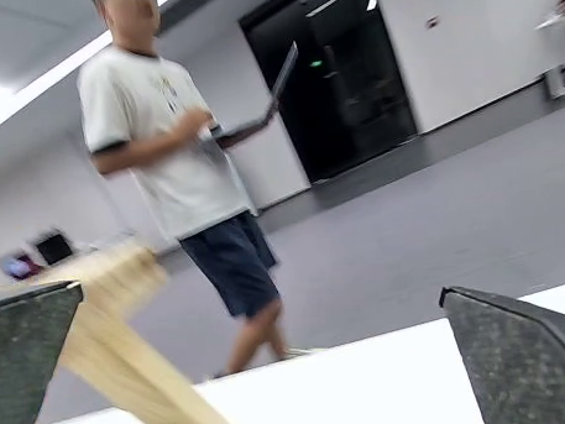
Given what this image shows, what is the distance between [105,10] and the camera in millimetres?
1263

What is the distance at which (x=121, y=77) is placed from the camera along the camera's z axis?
120.6 centimetres

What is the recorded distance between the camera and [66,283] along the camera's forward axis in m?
0.088

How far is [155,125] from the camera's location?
1252mm

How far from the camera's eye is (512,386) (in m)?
0.070

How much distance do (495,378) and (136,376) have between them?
178mm

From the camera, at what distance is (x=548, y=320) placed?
0.214 ft

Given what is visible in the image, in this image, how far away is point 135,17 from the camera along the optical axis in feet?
4.130

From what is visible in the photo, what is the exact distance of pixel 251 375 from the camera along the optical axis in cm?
43.6

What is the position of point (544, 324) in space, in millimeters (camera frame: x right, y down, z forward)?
(45, 19, 65)

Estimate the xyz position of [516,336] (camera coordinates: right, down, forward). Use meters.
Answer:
(0.044, 0.024, 0.070)

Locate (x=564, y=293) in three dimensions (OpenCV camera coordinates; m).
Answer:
(0.242, 0.071, 0.328)

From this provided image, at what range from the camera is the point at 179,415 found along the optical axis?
203mm
